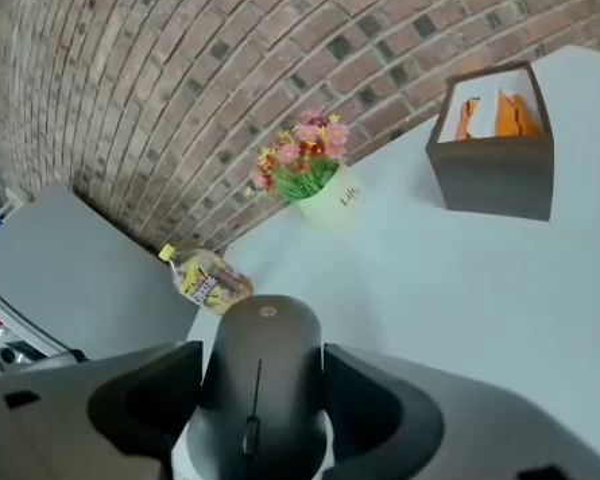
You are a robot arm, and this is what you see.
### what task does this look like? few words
picking and placing a computer mouse

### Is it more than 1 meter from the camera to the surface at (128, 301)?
no

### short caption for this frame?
Wrist view of a white table by a brick wall

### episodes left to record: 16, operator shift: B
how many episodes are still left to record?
16 episodes

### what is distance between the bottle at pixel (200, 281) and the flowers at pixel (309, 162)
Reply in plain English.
Between the bottle at pixel (200, 281) and the flowers at pixel (309, 162), the distance is 0.289 meters.

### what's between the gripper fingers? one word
mouse

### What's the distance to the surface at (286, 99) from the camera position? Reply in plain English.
Along the camera's viewing axis, the surface at (286, 99) is 0.415 meters out.

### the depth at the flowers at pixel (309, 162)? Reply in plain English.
The flowers at pixel (309, 162) is at a depth of 0.323 meters.

